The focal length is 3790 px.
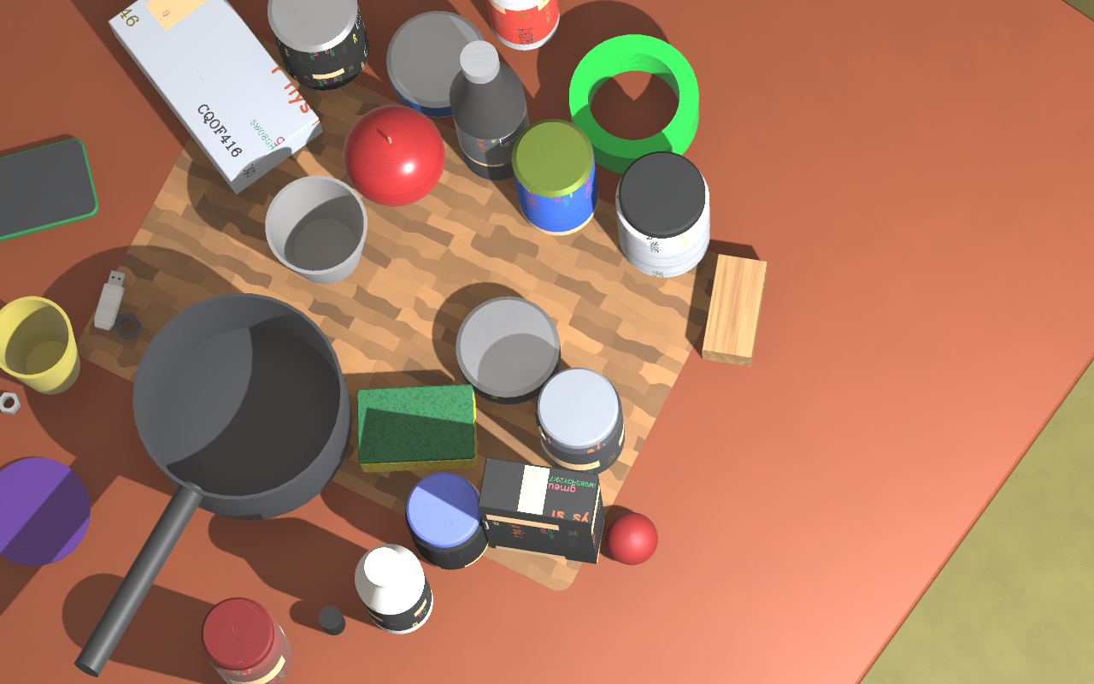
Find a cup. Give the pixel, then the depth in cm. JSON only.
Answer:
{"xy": [317, 228], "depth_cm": 315.3}

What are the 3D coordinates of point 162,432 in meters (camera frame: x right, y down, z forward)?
(-0.316, 0.074, 3.117)

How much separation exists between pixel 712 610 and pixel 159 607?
1.477 feet

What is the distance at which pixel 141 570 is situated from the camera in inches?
117.40

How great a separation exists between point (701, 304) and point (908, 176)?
8.02 inches

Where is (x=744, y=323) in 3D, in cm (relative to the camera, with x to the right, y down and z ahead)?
(16.1, -1.5, 308.7)

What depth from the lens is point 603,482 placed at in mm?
3094

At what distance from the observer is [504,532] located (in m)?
3.008

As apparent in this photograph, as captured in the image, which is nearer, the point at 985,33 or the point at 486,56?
the point at 486,56

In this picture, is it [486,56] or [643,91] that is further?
[643,91]

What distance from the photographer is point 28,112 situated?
319.4 centimetres

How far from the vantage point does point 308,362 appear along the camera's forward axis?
3.126 metres

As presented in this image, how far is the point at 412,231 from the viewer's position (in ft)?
10.345

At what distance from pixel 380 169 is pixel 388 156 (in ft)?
0.040

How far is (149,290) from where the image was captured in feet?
10.339

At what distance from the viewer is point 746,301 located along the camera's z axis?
3.092 metres

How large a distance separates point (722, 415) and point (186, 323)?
444 millimetres
